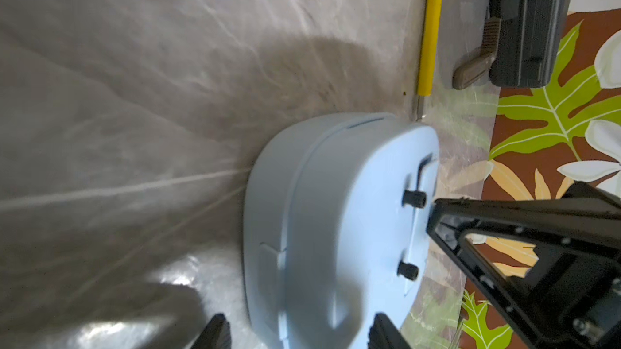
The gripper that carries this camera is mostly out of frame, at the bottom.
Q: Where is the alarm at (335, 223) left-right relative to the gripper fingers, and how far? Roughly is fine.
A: 0.01 metres to the right
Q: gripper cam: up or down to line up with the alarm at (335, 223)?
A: Up
